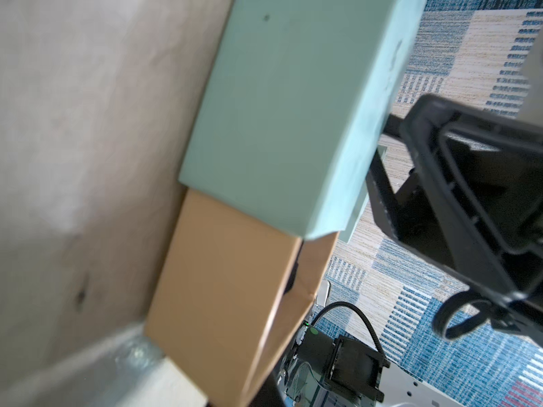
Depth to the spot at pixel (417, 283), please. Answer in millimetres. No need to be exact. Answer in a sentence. The spot at pixel (417, 283) sits about 631 millimetres away.
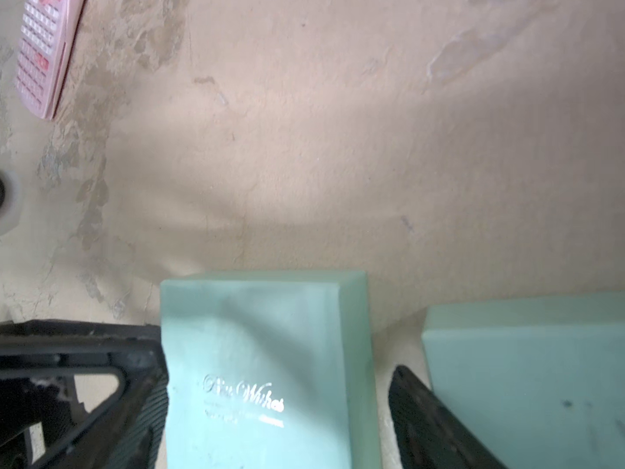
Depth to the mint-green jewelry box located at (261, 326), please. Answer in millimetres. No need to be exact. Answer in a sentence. The mint-green jewelry box located at (261, 326) sits about 110 millimetres away.
